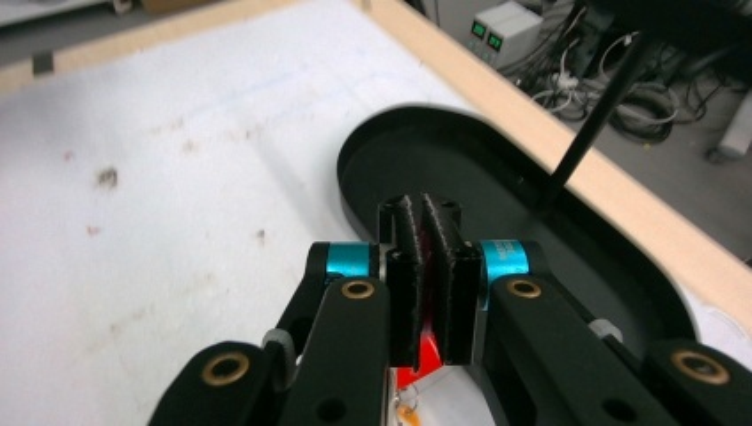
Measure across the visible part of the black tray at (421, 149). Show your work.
True size ≈ 27.0 cm
Edges: (343, 145), (672, 287)
Size in pixels = √((672 - 343)² + (287 - 145)²) = 358 px
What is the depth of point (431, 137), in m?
0.373
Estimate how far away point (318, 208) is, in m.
0.329
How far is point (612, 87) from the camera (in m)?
0.216
